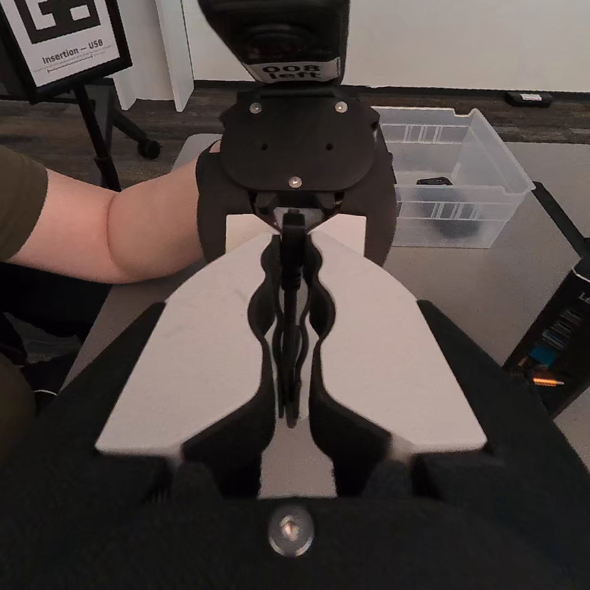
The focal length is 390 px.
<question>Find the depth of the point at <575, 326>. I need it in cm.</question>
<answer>around 26.2 cm</answer>
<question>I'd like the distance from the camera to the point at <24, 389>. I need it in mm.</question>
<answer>around 460 mm</answer>
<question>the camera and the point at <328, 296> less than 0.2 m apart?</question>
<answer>yes</answer>
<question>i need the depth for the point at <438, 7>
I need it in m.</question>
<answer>around 2.279 m</answer>
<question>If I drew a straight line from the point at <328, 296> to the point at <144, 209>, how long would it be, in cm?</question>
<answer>around 34.8 cm</answer>
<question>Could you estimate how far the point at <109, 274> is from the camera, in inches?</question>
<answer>around 17.2 in</answer>
